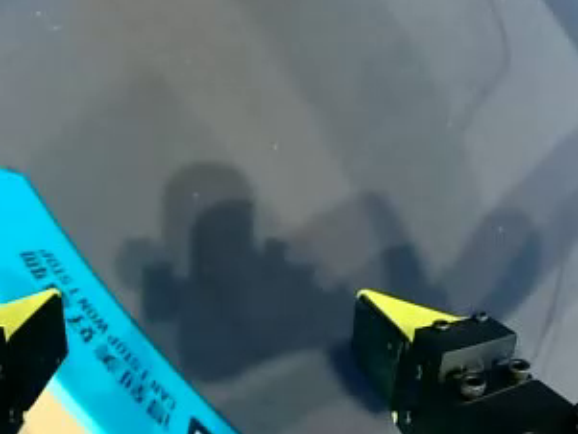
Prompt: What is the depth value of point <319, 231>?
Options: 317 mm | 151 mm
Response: 317 mm

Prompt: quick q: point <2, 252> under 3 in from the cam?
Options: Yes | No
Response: No

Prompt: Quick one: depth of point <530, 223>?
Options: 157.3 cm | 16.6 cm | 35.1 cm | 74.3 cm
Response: 35.1 cm

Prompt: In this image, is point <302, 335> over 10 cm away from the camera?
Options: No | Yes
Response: Yes

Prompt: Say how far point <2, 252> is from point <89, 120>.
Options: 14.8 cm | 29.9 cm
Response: 14.8 cm

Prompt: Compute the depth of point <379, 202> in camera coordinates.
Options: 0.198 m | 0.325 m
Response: 0.325 m

